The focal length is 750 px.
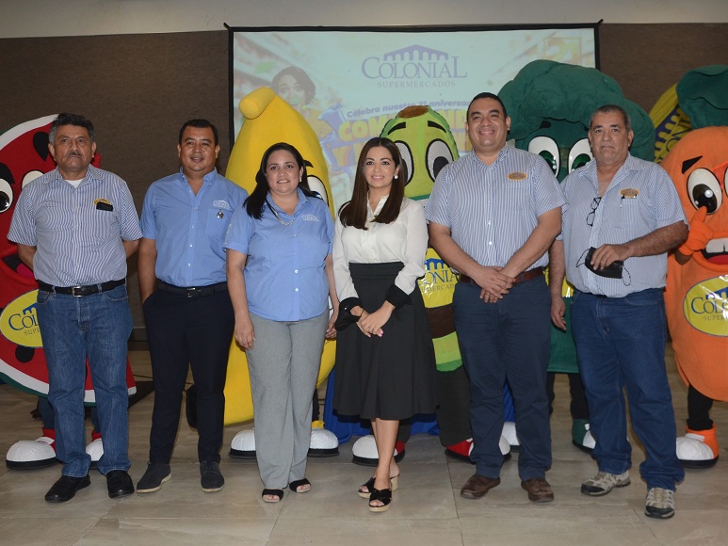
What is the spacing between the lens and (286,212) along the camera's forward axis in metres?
2.88

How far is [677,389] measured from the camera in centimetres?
491

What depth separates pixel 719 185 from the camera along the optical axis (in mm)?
3144

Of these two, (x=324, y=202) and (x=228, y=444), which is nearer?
(x=324, y=202)

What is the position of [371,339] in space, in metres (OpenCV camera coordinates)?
(0.03, 0.24, 2.76)

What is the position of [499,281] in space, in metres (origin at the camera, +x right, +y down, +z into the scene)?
(0.49, 0.03, 2.71)

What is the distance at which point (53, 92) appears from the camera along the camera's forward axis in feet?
23.5

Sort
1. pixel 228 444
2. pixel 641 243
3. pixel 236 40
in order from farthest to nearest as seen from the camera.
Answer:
pixel 236 40 → pixel 228 444 → pixel 641 243

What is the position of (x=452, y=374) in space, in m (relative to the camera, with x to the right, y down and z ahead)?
(0.39, 0.45, 3.31)

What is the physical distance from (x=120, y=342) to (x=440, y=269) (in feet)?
4.48

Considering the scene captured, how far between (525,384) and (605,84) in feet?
4.96

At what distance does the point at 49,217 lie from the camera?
2913mm

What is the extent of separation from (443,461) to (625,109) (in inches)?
70.2

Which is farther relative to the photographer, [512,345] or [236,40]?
[236,40]

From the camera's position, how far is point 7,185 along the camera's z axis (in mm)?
3489

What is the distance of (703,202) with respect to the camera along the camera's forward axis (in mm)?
3157

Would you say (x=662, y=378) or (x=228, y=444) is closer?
(x=662, y=378)

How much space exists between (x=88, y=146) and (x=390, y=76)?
420 centimetres

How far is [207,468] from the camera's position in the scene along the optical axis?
308 cm

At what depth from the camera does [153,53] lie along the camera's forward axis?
23.3ft

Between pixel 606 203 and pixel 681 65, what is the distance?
16.3 feet

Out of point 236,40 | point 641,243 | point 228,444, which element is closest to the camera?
point 641,243

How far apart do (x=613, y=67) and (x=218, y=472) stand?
555 cm
